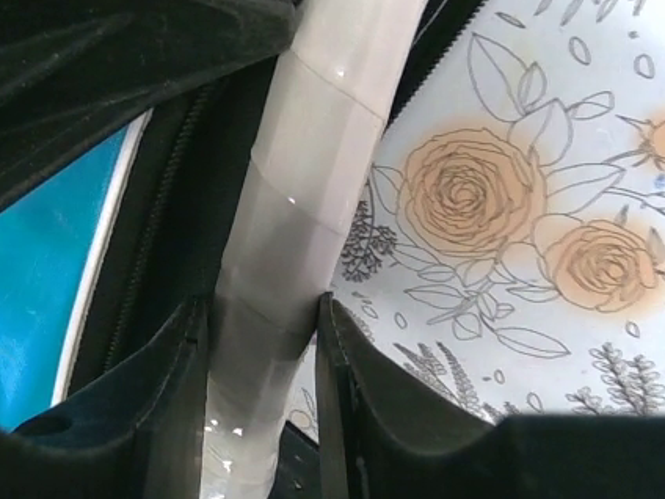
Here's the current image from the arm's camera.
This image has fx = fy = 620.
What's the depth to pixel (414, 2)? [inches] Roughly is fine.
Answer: ~5 in
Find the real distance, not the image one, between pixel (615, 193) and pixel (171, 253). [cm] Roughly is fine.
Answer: ~12 cm
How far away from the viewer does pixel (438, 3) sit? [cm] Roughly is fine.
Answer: ~16 cm
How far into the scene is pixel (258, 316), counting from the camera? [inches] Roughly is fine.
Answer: ~6 in
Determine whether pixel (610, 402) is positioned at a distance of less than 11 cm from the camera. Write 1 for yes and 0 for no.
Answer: 0
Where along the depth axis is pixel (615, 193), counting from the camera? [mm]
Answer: ~171 mm
